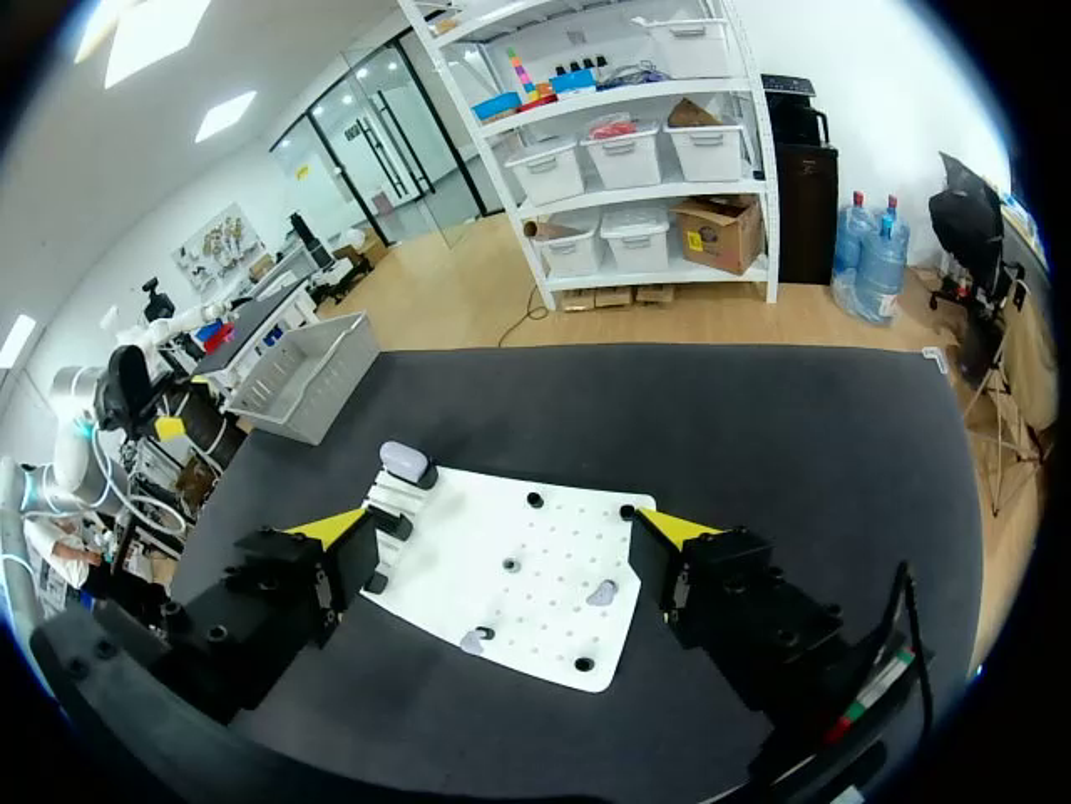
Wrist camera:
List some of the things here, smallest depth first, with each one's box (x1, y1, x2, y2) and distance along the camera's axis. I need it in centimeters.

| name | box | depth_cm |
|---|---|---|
| white perforated board | [363, 467, 654, 692] | 25.0 |
| gray plastic basket | [229, 313, 380, 446] | 66.1 |
| white storage bin | [663, 124, 743, 181] | 91.9 |
| white storage bin | [581, 122, 661, 189] | 106.5 |
| white metal shelf | [517, 164, 766, 218] | 107.9 |
| cardboard box | [671, 196, 763, 275] | 114.8 |
| white storage bin | [505, 137, 584, 204] | 121.9 |
| white storage bin | [601, 208, 669, 273] | 134.8 |
| white metal shelf | [546, 229, 768, 291] | 139.5 |
| white storage bin | [536, 211, 606, 278] | 155.9 |
| cardboard box | [636, 285, 674, 303] | 158.1 |
| cardboard box | [596, 286, 633, 308] | 166.1 |
| cardboard box | [561, 288, 596, 312] | 175.7 |

